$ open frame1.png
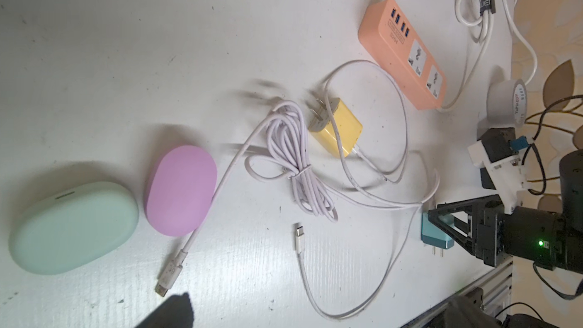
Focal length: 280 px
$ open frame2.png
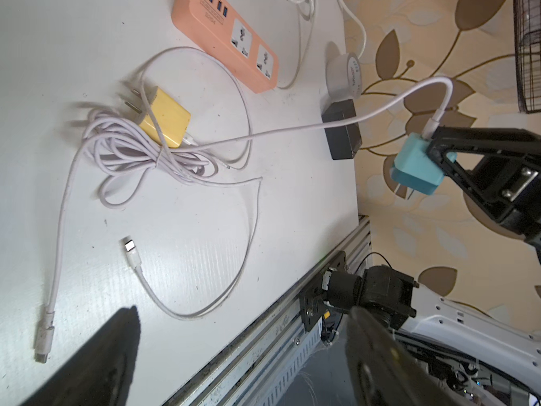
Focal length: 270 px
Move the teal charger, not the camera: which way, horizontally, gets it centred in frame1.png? Right
